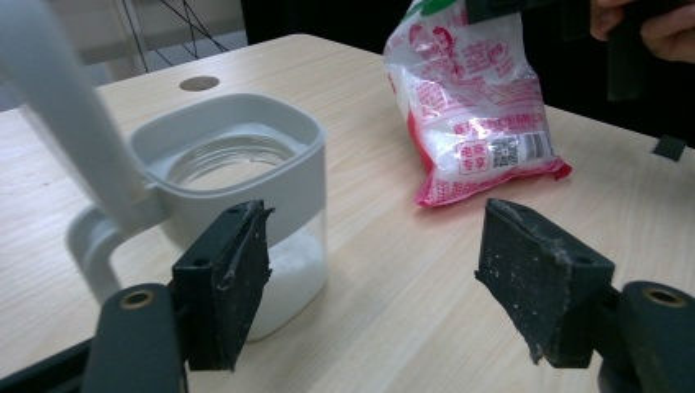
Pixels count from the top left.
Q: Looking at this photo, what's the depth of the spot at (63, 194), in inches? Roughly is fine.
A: The camera is 11 in from the spot at (63, 194).
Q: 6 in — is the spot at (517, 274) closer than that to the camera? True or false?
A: true
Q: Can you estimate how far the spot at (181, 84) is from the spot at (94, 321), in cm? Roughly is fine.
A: approx 34 cm
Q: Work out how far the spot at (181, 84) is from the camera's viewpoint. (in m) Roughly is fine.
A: That's 0.45 m.
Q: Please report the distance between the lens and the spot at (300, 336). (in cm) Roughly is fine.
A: The camera is 19 cm from the spot at (300, 336).
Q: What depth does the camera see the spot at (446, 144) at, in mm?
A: The camera is 272 mm from the spot at (446, 144).
